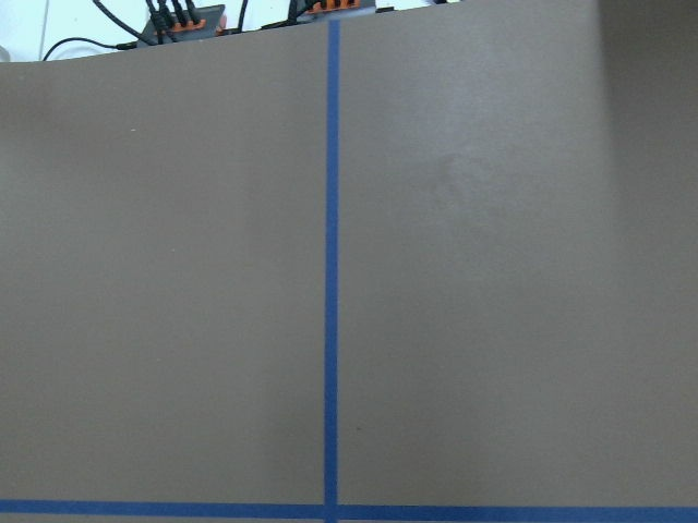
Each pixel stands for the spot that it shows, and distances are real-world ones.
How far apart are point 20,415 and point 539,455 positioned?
0.409 meters

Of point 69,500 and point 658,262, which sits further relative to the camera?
point 69,500

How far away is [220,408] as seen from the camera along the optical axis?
388 millimetres

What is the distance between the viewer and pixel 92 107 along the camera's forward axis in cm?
46.7

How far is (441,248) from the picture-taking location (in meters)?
0.385

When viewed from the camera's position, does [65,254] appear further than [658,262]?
Yes

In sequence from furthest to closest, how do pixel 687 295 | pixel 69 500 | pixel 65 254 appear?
pixel 65 254 → pixel 69 500 → pixel 687 295

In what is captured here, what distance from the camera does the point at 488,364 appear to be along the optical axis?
1.188 ft

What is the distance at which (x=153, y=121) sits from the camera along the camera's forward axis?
17.81 inches

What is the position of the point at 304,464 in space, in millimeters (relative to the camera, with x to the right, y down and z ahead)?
(-33, 150, 369)

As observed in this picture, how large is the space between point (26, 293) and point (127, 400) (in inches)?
5.42

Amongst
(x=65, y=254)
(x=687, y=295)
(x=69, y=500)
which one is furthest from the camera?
(x=65, y=254)

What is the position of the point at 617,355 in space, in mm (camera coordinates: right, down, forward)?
(186, 67, 349)

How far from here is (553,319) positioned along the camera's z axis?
361 mm

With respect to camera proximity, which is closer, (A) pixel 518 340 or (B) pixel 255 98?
(A) pixel 518 340

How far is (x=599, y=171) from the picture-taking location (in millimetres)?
377

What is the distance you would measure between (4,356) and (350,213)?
1.051 feet

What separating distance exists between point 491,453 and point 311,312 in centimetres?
16.5

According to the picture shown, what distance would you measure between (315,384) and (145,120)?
28.1 cm

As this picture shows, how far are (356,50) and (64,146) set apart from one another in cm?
28.0

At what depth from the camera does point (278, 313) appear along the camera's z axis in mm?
396

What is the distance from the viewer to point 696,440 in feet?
1.082

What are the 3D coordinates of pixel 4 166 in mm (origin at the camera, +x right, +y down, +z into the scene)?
(-323, -88, 470)
